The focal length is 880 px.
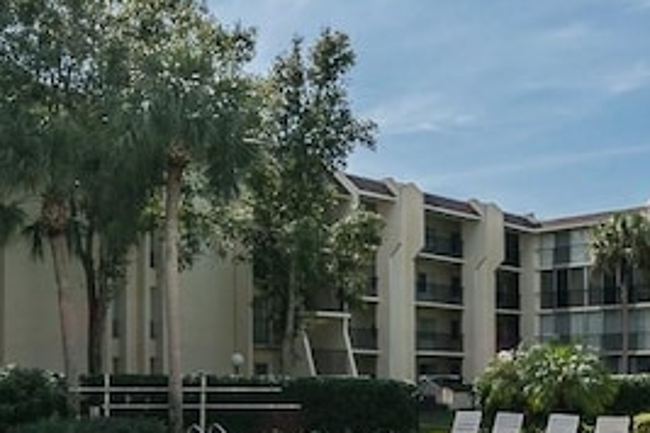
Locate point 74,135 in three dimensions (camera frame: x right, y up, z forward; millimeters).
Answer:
(-5735, 1871, 19795)

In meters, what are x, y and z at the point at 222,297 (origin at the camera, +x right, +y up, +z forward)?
(-3.84, -3.03, 32.47)

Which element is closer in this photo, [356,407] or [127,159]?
[127,159]

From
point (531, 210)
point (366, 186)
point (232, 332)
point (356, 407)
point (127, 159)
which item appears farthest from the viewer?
point (531, 210)

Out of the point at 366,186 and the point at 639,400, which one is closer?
the point at 639,400

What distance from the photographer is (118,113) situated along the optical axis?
1936 centimetres

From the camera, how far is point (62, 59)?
72.8 ft

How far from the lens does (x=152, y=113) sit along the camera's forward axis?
754 inches

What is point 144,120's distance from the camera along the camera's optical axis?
62.7ft

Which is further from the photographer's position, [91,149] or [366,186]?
[366,186]

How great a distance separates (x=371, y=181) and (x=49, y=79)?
19498 mm

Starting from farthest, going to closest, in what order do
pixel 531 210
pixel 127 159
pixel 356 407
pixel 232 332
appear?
pixel 531 210
pixel 232 332
pixel 356 407
pixel 127 159

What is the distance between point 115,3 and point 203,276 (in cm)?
1151

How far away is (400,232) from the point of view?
39061 mm

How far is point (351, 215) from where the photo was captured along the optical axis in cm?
3346

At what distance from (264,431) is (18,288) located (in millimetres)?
9046

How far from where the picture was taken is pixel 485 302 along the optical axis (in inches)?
1762

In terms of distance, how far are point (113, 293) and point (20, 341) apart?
3.28 m

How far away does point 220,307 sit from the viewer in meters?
32.3

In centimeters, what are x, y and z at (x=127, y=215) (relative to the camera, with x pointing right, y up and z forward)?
(-494, 4, 2167)

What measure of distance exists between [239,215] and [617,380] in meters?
12.1

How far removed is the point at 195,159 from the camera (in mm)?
19973

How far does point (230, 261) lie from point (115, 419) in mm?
15042
